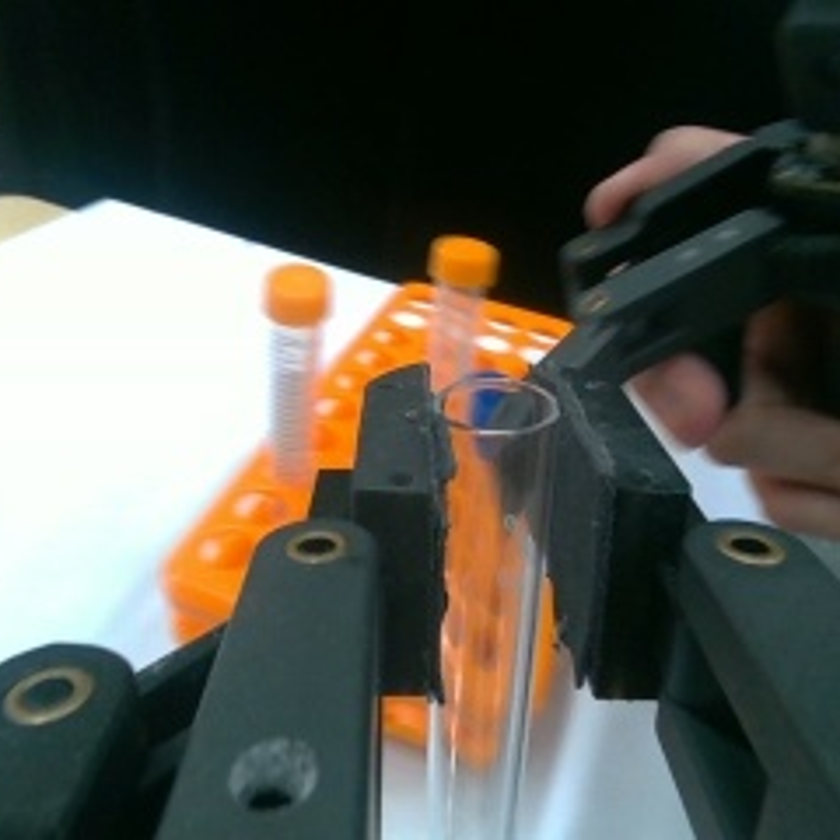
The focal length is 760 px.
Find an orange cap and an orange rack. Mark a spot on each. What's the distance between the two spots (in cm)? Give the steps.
Orange cap: at (299, 288), depth ~ 22.9 cm
Orange rack: at (257, 502), depth ~ 27.1 cm
Offset across the image ~ 7.2 cm
Depth offset = 27.1 - 22.9 = 4.2 cm
Distance = sqrt(offset across the image**2 + depth offset**2) = sqrt(7.2**2 + 4.2**2) = 8.3 cm
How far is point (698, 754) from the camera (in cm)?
7.3
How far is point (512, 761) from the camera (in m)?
0.099
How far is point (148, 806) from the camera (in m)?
0.060
